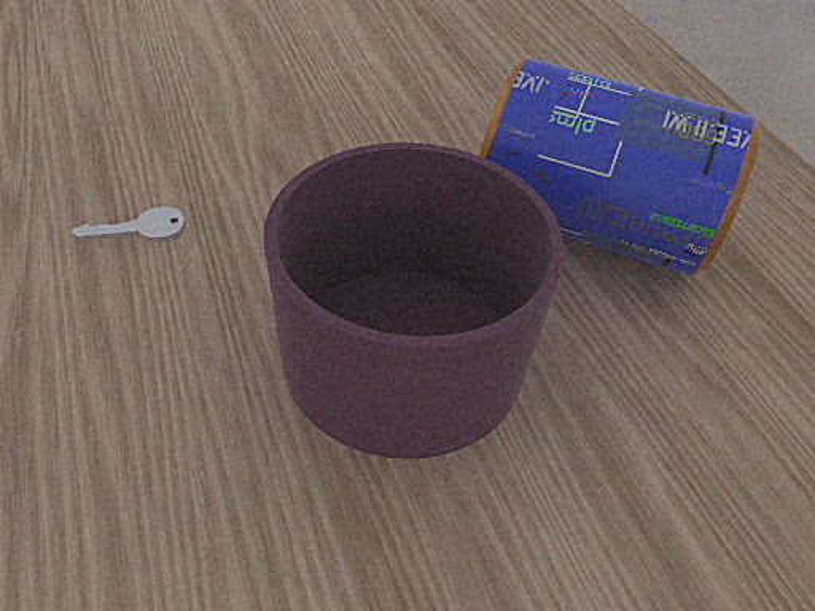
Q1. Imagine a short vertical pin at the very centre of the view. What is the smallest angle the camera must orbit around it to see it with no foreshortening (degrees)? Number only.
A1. 48

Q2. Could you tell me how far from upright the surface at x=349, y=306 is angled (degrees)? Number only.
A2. 90

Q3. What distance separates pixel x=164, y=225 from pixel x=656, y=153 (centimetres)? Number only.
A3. 22.4

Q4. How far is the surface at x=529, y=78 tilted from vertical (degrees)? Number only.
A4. 80

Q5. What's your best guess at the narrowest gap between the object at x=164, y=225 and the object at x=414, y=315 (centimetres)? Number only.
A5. 7.5

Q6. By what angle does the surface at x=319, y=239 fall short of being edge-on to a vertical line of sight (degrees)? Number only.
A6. 2

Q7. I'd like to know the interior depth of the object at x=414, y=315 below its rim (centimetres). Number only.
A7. 6.6

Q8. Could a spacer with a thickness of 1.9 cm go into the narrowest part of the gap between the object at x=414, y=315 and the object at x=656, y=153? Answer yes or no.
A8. yes

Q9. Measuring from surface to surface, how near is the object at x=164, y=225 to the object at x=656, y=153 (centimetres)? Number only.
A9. 13.9

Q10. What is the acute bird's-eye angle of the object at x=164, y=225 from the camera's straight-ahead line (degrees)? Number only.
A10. 74

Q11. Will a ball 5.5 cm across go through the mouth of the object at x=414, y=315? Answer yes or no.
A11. yes

